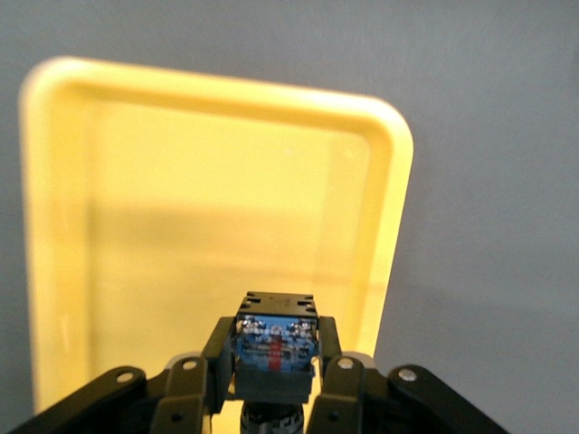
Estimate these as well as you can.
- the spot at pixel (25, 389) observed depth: 0.323 metres.
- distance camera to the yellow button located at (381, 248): Not in frame.
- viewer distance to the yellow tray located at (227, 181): 0.278 metres.
